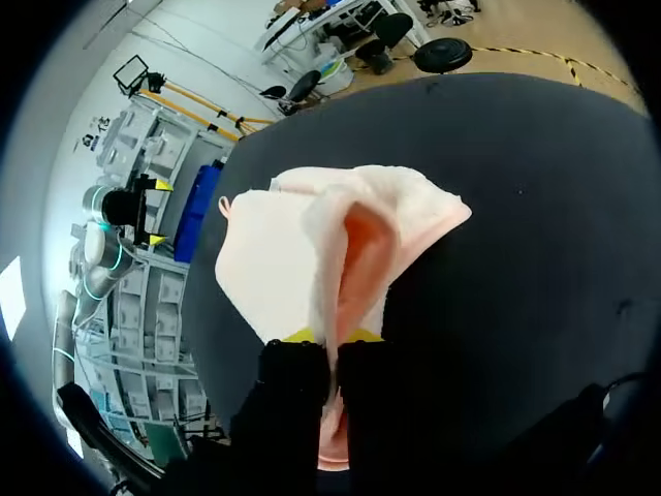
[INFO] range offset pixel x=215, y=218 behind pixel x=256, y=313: 32.9 centimetres
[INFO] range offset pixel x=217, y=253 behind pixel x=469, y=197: 32.6 centimetres
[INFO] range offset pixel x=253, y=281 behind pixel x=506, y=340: 14.1 centimetres
